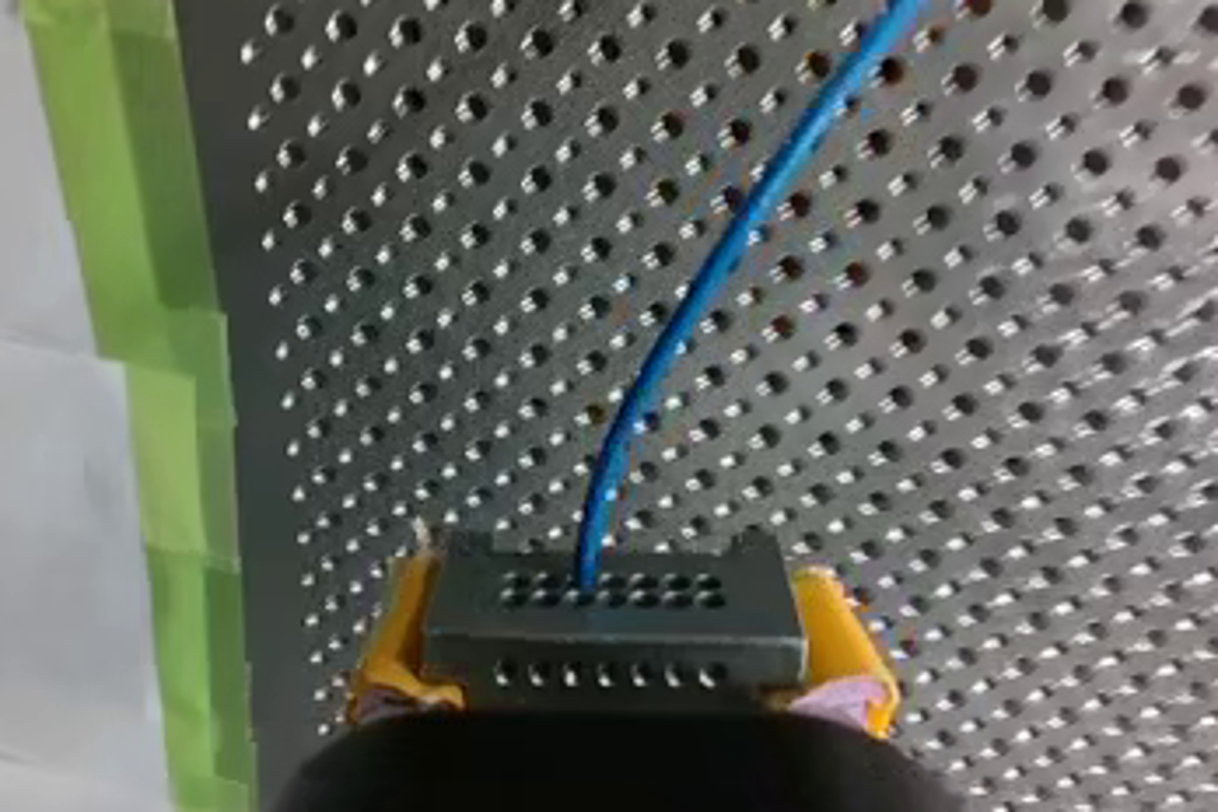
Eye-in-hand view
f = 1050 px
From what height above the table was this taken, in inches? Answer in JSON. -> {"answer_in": 12.6}
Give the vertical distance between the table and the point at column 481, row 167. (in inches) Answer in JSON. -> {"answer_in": 0.0}
